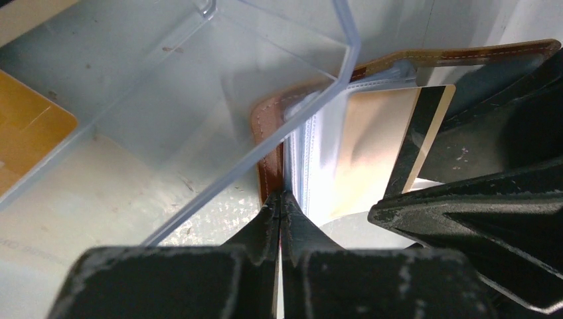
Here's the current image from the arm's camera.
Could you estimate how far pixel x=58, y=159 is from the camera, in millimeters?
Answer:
90mm
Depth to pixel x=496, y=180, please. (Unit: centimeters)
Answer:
11.0cm
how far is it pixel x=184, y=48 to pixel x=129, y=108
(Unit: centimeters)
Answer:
2.6cm
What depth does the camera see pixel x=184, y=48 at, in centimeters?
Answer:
9.0cm
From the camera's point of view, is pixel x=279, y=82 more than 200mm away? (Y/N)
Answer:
N
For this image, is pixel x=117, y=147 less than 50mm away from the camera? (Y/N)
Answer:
N
